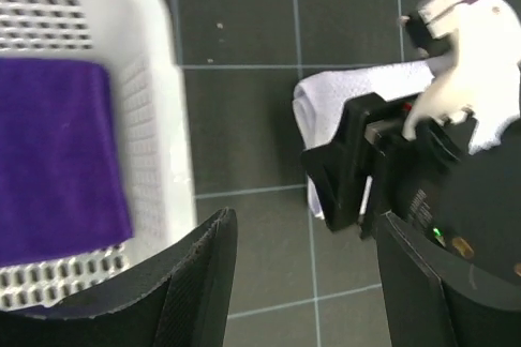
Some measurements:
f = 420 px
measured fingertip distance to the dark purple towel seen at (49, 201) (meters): 0.234
